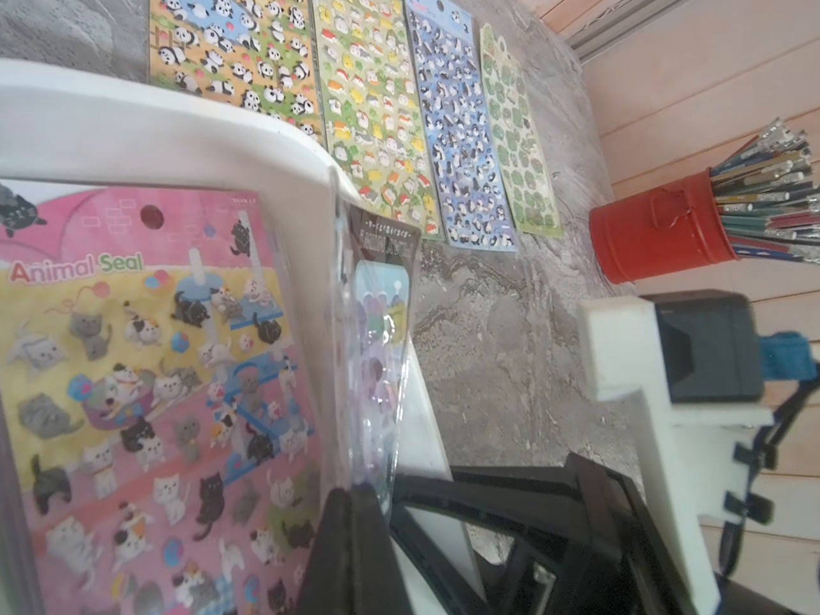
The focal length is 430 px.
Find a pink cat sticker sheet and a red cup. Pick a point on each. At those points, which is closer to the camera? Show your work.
Pink cat sticker sheet: pixel (143, 359), depth ≈ 13.6 cm
Red cup: pixel (655, 234), depth ≈ 43.7 cm
Compare the depths: 13.6 < 43.7
Closer to the camera: pink cat sticker sheet
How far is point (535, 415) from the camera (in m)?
0.328
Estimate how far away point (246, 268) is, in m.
0.167
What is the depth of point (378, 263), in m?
0.143
